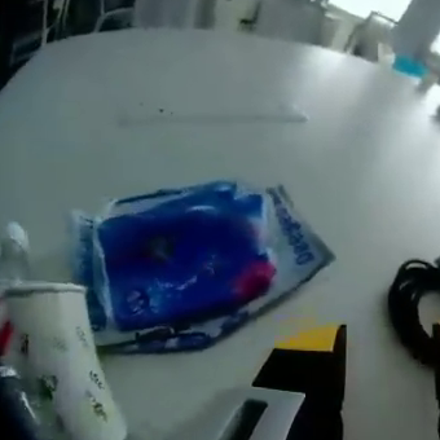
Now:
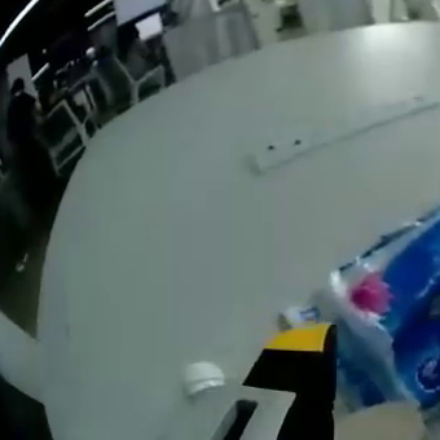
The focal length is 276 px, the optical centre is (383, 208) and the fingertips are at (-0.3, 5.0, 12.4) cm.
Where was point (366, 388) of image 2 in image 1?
[91, 292]
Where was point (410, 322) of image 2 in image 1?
[131, 250]
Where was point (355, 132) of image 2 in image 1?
[216, 117]
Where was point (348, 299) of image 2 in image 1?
[104, 224]
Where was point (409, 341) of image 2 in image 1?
[126, 268]
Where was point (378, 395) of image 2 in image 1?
[94, 299]
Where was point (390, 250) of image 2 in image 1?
[155, 199]
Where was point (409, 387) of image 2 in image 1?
[113, 304]
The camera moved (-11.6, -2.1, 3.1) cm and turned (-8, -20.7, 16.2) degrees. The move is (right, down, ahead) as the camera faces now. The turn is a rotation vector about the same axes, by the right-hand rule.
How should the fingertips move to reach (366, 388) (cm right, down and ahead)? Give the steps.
In image 1: (91, 292)
Lens distortion: too large to triangulate
Depth by eye: about 13.6 cm
Right of the camera: about -1.0 cm
Down from the camera: about 10.6 cm
Offset = (right, down, depth) - fingertips = (-1.0, 10.6, 13.6) - (-0.3, 5.0, 12.4) = (-0.7, 5.6, 1.2) cm
Between the fingers? no
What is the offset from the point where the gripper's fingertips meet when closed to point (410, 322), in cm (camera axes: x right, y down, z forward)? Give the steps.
In image 1: (131, 250)
Lens distortion: too large to triangulate
Depth by eye: about 14.8 cm
Right of the camera: about 1.5 cm
Down from the camera: about 6.6 cm
Offset = (right, down, depth) - fingertips = (1.5, 6.6, 14.8) - (-0.3, 5.0, 12.4) = (1.8, 1.6, 2.4) cm
Between the fingers? no
